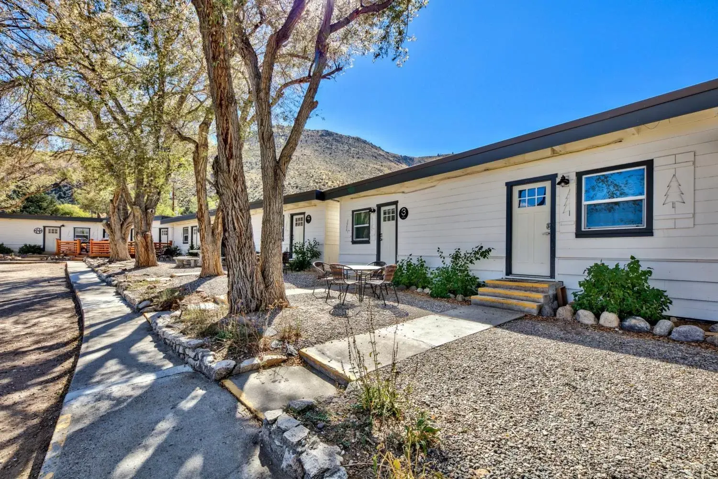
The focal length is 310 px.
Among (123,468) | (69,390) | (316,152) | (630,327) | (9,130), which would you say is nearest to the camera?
(123,468)

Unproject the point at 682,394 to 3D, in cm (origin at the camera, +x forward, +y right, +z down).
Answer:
(237, 249, 120)

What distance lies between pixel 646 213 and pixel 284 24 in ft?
21.0

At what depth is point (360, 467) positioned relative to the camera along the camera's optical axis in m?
1.61

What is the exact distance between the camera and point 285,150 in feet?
16.6

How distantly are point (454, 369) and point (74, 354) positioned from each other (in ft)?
15.0

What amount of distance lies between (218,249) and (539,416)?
993 centimetres

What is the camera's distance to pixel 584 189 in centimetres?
540

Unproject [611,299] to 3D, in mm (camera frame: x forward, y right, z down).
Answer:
(4465, 3661, 873)

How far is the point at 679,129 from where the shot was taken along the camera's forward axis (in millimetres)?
4477

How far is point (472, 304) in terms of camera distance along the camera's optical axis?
587 cm

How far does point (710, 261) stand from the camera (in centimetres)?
426

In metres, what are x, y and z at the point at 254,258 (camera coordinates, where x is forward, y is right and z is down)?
(4.76, -1.61, 0.29)

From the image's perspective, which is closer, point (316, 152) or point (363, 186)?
point (363, 186)

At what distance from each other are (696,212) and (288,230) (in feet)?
38.8

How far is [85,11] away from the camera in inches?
188

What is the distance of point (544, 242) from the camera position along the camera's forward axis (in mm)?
5887

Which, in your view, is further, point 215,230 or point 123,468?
point 215,230

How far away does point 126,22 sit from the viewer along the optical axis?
207 inches

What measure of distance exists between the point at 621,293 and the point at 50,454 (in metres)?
6.15

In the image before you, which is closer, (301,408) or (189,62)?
(301,408)

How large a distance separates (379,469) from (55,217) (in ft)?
102

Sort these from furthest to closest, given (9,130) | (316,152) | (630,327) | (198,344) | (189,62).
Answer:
(316,152), (9,130), (189,62), (630,327), (198,344)
